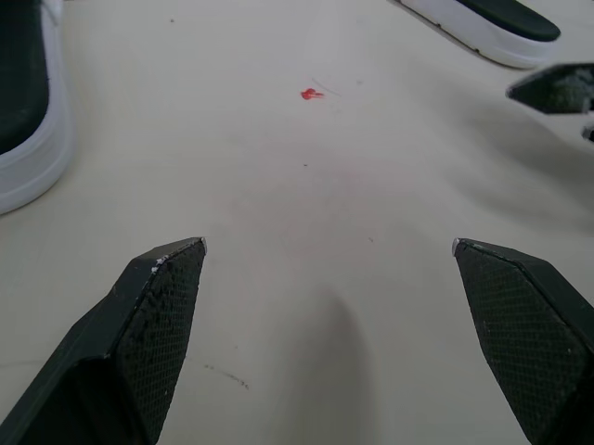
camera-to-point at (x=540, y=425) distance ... 6.3 cm
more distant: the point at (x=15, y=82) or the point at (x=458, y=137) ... The point at (x=458, y=137)
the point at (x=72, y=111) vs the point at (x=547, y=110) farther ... The point at (x=547, y=110)
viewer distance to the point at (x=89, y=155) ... 14.9 cm
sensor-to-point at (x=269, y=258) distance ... 13.7 cm
